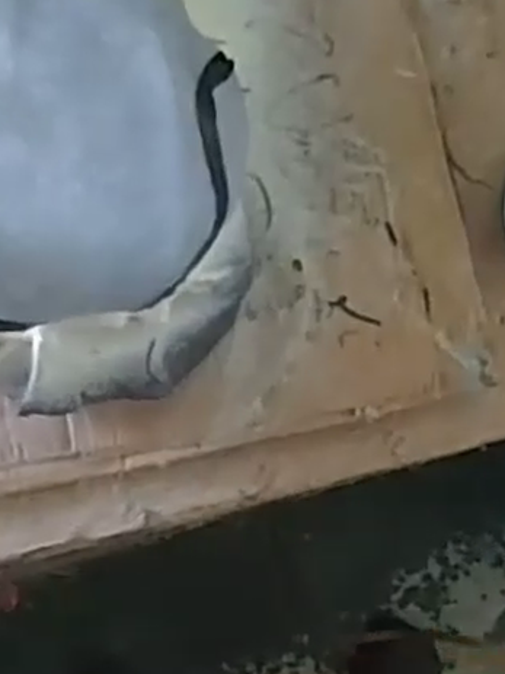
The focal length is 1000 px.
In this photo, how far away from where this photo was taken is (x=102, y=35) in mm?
574

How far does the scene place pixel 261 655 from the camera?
4.490 ft

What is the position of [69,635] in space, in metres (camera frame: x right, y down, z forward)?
(-0.258, 0.419, 1.384)

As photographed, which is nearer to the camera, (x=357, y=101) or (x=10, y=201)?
(x=10, y=201)

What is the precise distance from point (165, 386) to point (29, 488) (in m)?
0.132

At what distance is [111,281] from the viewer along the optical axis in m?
0.532

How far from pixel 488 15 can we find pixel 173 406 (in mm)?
360

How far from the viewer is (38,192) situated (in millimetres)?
534

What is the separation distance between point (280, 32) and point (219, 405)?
25.8 centimetres

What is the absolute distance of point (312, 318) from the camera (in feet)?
2.206

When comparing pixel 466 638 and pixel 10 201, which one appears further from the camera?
pixel 466 638

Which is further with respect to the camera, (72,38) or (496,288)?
(496,288)

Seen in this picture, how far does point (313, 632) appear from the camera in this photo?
137.1cm

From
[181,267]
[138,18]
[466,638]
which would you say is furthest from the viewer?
[466,638]

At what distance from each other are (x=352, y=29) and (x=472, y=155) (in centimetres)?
11.9

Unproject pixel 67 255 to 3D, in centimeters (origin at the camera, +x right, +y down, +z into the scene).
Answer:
(-9.4, -4.0, 53.0)

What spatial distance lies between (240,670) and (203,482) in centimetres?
76.8

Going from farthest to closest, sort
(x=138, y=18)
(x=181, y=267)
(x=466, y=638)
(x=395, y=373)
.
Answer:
(x=466, y=638), (x=395, y=373), (x=138, y=18), (x=181, y=267)

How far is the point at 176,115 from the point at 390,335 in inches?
8.25

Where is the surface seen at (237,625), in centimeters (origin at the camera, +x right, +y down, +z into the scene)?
(-2.1, 40.6, 137.6)

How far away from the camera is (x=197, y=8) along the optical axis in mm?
710

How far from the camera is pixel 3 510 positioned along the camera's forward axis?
0.683m

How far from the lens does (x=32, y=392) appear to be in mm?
588
